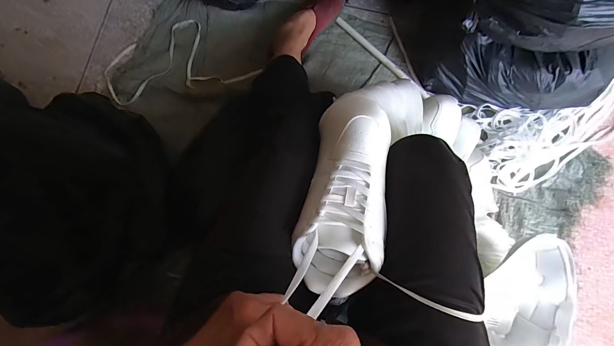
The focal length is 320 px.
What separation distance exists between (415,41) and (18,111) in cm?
139.5

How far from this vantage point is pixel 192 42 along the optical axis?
1.01m

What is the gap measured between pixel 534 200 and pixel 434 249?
61.1 cm

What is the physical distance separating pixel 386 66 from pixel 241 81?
40.4 centimetres

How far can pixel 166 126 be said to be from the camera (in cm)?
88.6

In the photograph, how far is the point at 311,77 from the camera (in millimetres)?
904

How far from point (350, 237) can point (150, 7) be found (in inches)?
45.48

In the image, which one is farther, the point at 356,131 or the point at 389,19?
the point at 389,19

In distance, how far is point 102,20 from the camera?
1.24 meters

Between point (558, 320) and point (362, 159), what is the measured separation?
1.532ft

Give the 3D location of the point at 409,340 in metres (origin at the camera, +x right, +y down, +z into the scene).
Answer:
(0.106, 0.174, 0.328)

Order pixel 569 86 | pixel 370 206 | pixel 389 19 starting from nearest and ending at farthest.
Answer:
pixel 370 206 < pixel 569 86 < pixel 389 19

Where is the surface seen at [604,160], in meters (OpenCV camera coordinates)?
(0.765, -0.032, 0.814)

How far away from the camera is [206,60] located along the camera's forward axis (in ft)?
3.29

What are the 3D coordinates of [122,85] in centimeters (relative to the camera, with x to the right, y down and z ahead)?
(-63.9, -30.4, 109.6)

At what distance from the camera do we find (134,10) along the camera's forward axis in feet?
3.63

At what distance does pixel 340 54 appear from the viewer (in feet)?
2.98

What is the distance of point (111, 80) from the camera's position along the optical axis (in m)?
1.14

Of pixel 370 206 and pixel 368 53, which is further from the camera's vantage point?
pixel 368 53

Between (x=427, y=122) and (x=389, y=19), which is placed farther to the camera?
(x=389, y=19)

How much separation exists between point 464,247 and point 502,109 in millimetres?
601

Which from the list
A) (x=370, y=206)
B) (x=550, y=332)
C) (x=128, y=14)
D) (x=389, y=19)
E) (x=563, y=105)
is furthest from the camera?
(x=128, y=14)

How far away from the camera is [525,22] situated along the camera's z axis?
19.88 inches
